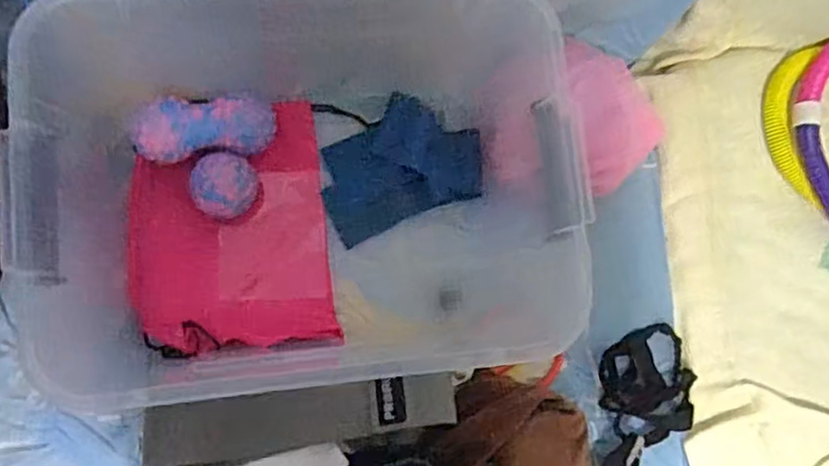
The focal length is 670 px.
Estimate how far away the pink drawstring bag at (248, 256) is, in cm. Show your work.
Edges: (274, 104), (274, 345)
True span ≈ 26.3 cm
Apparent span = 345 − 104 = 241 px
Depth = focal length × true span / apparent span = 670 × 26.3 / 241 = 73.1 cm
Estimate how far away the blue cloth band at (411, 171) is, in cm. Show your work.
Edges: (322, 197), (479, 133)
True span ≈ 19.8 cm
Apparent span = √((479 − 322)² + (197 − 133)²) = 170 px
Depth = focal length × true span / apparent span = 670 × 19.8 / 170 = 78.0 cm
